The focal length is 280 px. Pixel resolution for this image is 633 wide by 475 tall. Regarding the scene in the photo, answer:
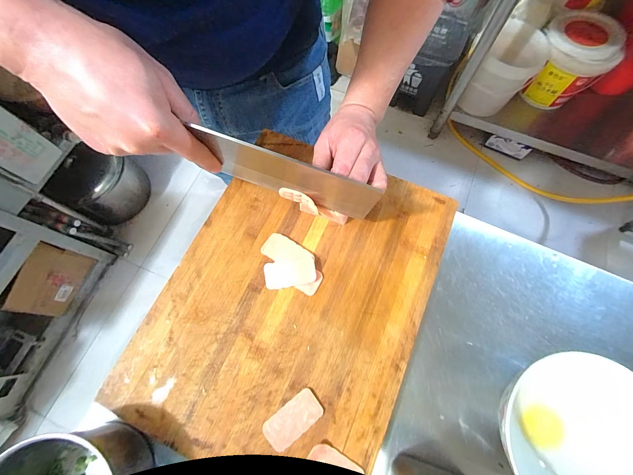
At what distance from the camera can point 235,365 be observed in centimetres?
31.6

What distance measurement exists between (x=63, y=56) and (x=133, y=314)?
1.200m

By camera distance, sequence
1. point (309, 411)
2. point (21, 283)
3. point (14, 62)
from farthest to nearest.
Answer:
point (21, 283) → point (309, 411) → point (14, 62)

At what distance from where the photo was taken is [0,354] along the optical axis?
3.208 ft

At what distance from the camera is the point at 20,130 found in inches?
31.53

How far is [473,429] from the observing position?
0.315m

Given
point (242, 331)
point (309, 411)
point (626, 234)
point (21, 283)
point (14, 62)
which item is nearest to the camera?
point (14, 62)

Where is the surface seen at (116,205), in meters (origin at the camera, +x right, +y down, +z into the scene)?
(-0.864, -0.139, 1.219)

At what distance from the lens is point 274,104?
19.55 inches

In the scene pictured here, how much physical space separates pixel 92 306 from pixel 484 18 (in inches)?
78.78

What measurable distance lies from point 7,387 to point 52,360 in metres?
0.140

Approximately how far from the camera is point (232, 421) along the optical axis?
298 millimetres

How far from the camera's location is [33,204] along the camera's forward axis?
932mm

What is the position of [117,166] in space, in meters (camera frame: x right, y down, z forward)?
(-0.799, -0.283, 1.129)

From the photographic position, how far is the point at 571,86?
1115 mm

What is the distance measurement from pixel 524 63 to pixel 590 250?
0.837 metres

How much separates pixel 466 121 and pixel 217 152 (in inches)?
58.43

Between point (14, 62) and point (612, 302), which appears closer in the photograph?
point (14, 62)

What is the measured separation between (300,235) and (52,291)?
1145mm

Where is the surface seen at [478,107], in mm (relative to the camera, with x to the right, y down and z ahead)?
(668, -536, 1163)

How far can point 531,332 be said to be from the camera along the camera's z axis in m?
0.349

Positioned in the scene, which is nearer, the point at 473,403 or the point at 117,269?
the point at 473,403

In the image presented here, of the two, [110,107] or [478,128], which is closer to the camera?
[110,107]
